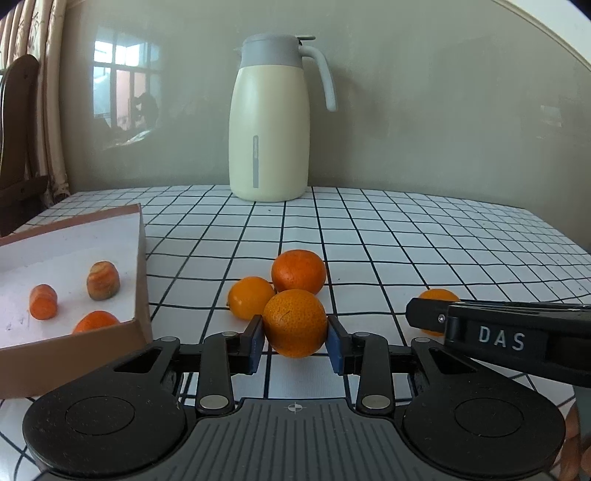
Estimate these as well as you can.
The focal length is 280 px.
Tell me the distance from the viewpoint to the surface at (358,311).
approx. 0.208 m
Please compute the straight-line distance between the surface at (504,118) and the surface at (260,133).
approx. 0.564 m
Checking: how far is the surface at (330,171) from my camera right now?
approx. 0.528 m
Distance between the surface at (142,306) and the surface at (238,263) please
approx. 0.117 m
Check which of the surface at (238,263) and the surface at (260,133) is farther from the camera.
the surface at (260,133)
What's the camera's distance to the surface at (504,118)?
approx. 0.449 m
